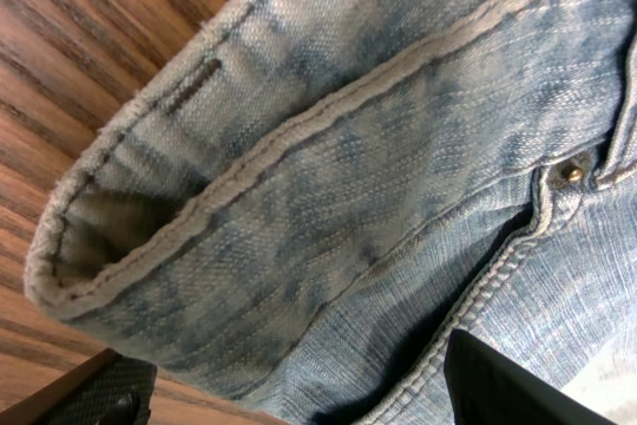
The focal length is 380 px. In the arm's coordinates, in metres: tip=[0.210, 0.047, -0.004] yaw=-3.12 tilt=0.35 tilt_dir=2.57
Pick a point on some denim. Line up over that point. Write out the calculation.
Denim: at (323, 206)
Spot straight below the gripper: (299, 349)
Gap right in the image: about 0.002 m
Gap up in the image: about 0.049 m
Image right, in the arm's axes = (cos(yaw), sin(yaw)) = (cos(-3.12), sin(-3.12)) = (-1.000, -0.022)
Image up, in the arm's axes = (-sin(yaw), cos(yaw)) = (0.022, -1.000)
Move = gap right * image right + gap up * image up = 0.002 * (-1.000, -0.022) + 0.049 * (0.022, -1.000) = (-0.001, -0.049) m
New position = tip + move = (0.210, 0.047) + (-0.001, -0.049) = (0.209, -0.002) m
Length of the move = sqrt((-0.001)^2 + (-0.049)^2) = 0.049 m
Lined up already (within 0.02 m)? 0.049 >= 0.02, so no
